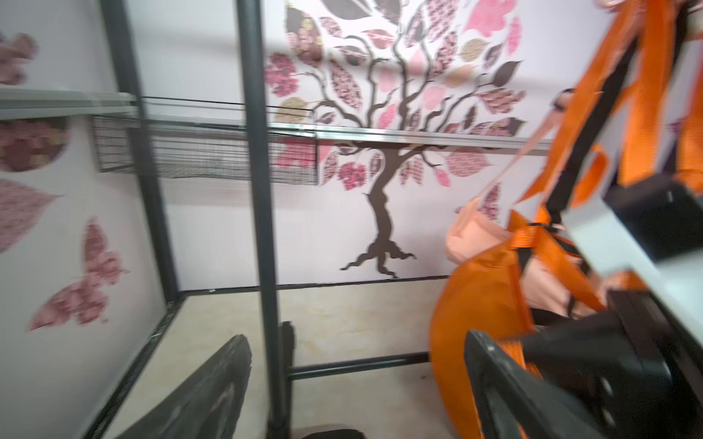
Operator: how far left-right is the strap near 638,160 relative to the hand
A: right by 31.2 centimetres
B: left by 31.2 centimetres
Robot: A: right by 31.2 centimetres
